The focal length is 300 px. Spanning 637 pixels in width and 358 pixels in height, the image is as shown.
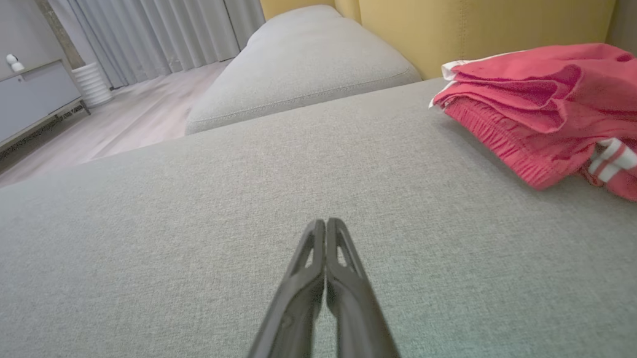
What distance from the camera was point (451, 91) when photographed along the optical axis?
26.8 cm

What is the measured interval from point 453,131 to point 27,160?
280.0cm

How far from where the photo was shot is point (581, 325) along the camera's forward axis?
13.9 cm

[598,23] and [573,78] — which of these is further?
[598,23]

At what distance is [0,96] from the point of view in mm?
2044

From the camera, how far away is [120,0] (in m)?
3.357

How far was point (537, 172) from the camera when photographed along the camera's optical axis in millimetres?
199

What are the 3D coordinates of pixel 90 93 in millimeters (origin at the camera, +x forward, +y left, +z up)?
(3056, 2274, 857)

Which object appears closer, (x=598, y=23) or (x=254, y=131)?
(x=254, y=131)

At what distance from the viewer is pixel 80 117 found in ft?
9.381

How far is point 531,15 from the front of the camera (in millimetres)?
532

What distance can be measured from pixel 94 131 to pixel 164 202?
2.541 m

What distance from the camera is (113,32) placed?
3.510 meters

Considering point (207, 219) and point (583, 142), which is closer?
point (583, 142)

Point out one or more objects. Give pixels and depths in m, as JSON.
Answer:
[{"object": "garment", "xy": [580, 113], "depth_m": 0.181}]

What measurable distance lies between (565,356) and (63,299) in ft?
1.057

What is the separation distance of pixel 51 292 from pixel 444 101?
364 mm

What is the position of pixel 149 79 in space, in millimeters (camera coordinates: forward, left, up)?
(3808, 2077, 1219)
